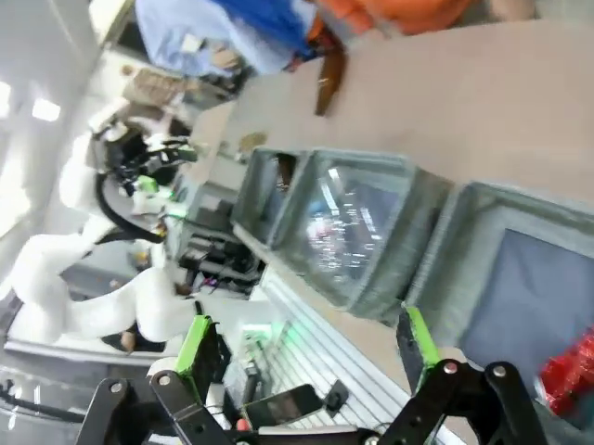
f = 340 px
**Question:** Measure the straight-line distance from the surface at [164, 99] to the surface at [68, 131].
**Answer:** I get 1.62m.

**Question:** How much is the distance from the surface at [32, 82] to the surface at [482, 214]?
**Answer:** Looks like 3.75m.

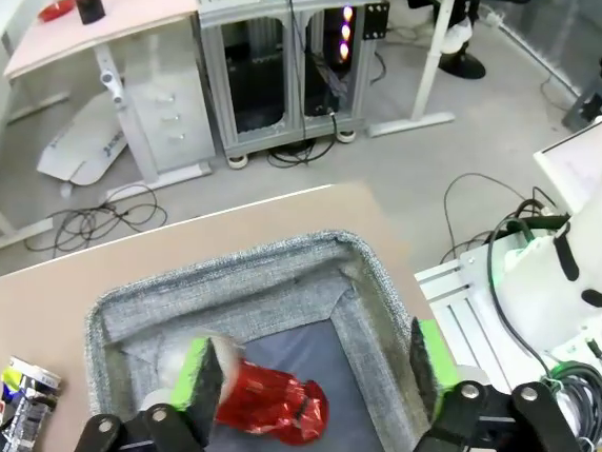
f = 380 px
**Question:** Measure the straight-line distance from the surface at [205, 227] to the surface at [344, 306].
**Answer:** I get 0.17m.

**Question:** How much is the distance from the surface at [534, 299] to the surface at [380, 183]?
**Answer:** Looks like 1.18m.

